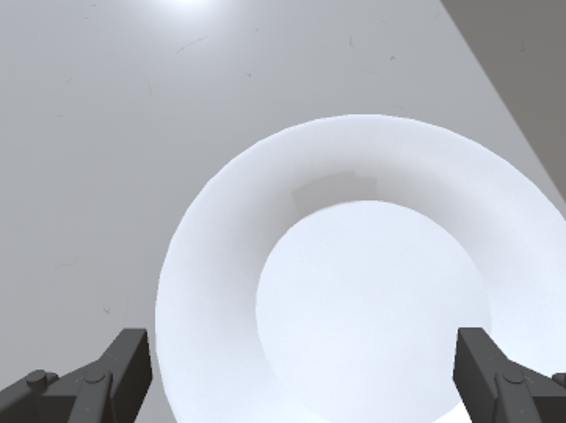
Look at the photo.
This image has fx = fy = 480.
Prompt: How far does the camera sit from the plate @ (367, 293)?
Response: Roughly 17.8 cm

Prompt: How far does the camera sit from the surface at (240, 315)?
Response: Roughly 17.3 cm

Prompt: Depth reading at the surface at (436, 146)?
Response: Roughly 19.1 cm

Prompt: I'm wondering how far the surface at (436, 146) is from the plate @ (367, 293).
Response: Roughly 6.5 cm

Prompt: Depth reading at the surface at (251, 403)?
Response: Roughly 15.8 cm

